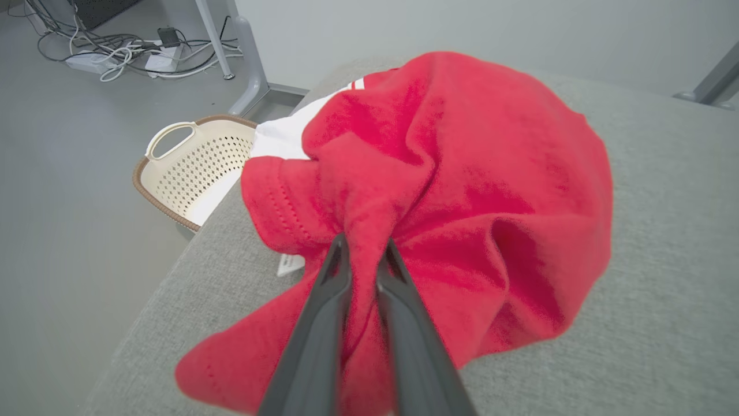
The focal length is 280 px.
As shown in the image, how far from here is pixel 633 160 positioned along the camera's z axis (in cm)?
19.2

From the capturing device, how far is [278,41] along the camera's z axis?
67.7 centimetres

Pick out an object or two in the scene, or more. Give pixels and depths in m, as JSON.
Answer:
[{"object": "smooth grey floor", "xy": [70, 243], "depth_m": 0.606}]

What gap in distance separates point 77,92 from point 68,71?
186mm

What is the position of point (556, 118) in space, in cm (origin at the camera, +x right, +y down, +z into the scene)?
(8.7, -4.8, 13.0)

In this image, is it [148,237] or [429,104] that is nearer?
[429,104]

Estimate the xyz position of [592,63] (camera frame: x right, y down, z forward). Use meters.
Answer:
(0.413, -0.293, 0.513)

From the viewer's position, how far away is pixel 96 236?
61.5cm

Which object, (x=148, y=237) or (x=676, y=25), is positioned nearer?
(x=676, y=25)

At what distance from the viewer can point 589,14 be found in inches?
18.06

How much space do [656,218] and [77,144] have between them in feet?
3.982

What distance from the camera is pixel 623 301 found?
135mm

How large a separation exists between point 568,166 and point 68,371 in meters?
0.767

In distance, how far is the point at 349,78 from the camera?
0.951ft

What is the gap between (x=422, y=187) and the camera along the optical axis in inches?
4.58

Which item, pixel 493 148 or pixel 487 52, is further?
pixel 487 52

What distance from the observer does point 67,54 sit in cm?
101.9
